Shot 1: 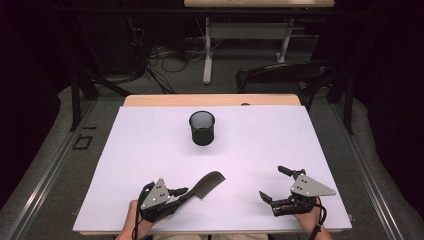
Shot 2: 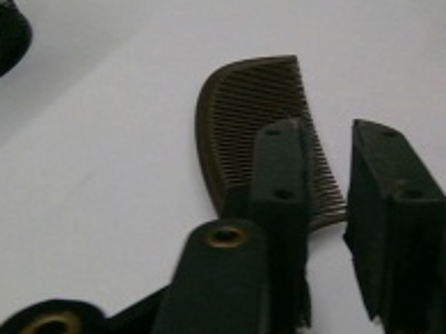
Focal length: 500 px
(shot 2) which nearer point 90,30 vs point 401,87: point 401,87
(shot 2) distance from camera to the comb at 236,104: 9.0 in
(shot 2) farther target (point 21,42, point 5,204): point 21,42
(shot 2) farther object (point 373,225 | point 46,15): point 46,15
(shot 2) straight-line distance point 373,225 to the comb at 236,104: 6.0 in
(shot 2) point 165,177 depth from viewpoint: 8.5 in
